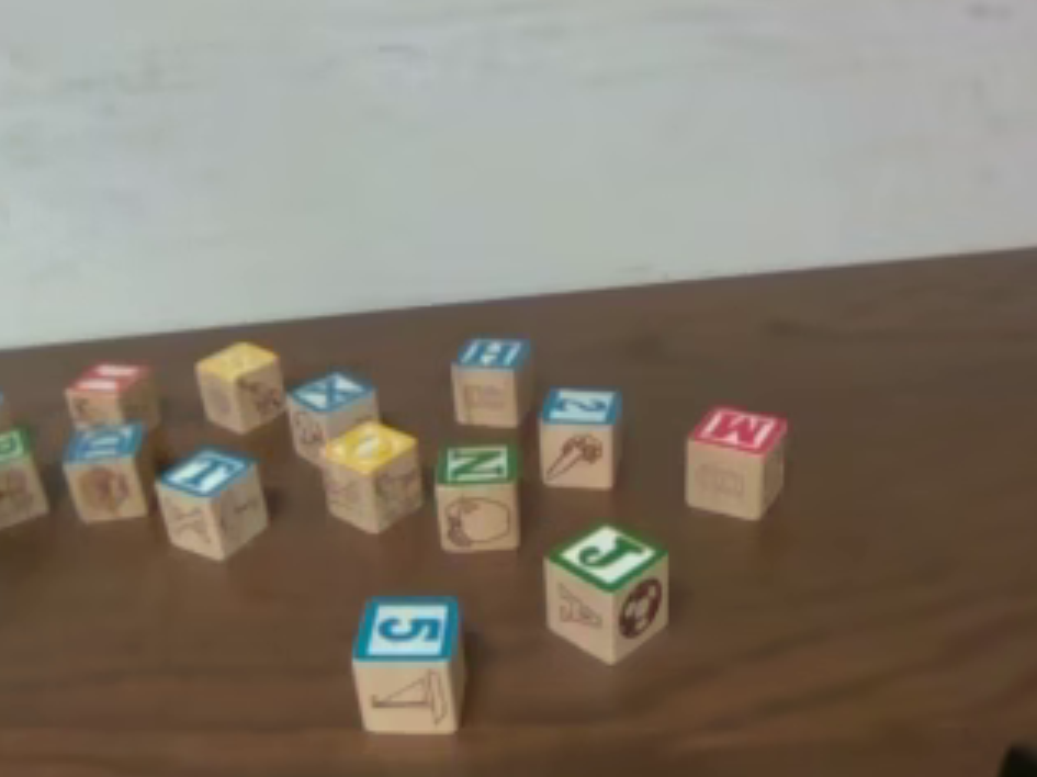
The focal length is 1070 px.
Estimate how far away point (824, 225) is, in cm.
59.6
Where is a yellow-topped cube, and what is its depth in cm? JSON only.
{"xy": [238, 376], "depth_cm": 49.7}
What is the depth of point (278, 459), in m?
0.487
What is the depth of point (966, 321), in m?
0.530
